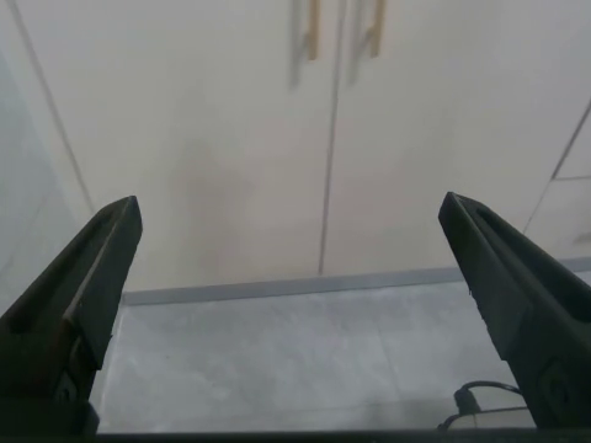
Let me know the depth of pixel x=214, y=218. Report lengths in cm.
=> about 70.0 cm
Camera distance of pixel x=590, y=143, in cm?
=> about 71.7 cm
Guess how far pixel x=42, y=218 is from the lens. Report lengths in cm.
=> about 58.2 cm
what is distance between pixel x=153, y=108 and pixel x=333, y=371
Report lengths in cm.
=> about 59.5 cm
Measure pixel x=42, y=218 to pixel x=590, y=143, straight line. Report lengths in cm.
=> about 90.2 cm
